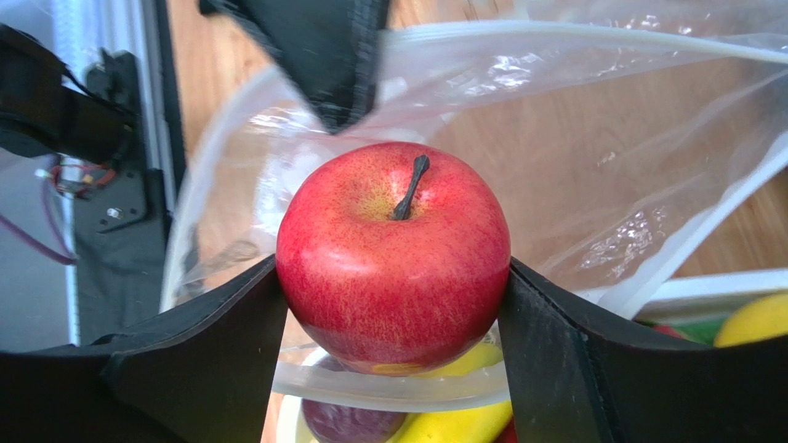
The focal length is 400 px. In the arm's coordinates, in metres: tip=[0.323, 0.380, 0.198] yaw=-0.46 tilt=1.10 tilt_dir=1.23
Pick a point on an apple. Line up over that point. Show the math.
Apple: pixel (395, 245)
Going straight down, the gripper lands at: (387, 265)
Gap right in the picture ≈ 0.014 m
Gap up in the picture ≈ 0.001 m
Picture right, in the arm's axes = (cos(yaw), sin(yaw)) = (cos(-0.46), sin(-0.46)) = (0.896, -0.444)
Picture up, in the arm's axes = (-sin(yaw), cos(yaw)) = (0.444, 0.896)
Move = gap right · picture right + gap up · picture up = 0.014 · (0.896, -0.444) + 0.001 · (0.444, 0.896) = (0.013, -0.005) m
Goal = tip + move = (0.323, 0.380) + (0.013, -0.005) = (0.336, 0.375) m
Length of the move = √(0.013² + (-0.005)²) = 0.014 m
Lined up already (within 0.02 m)? 0.014 < 0.02, so yes
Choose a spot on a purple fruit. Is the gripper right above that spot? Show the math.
Purple fruit: pixel (337, 423)
Going straight down, the gripper lands at: (387, 265)
Gap right in the picture ≈ -0.043 m
Gap up in the picture ≈ -0.075 m
Picture right, in the arm's axes = (cos(yaw), sin(yaw)) = (cos(-0.46), sin(-0.46)) = (0.896, -0.444)
Picture up, in the arm's axes = (-sin(yaw), cos(yaw)) = (0.444, 0.896)
Move = gap right · picture right + gap up · picture up = -0.043 · (0.896, -0.444) + (-0.075) · (0.444, 0.896) = (-0.072, -0.048) m
Goal = tip + move = (0.323, 0.380) + (-0.072, -0.048) = (0.251, 0.332) m
Length of the move = √((-0.072)² + (-0.048)²) = 0.087 m
Lined up (within 0.02 m)? 0.087 ≥ 0.02, so no
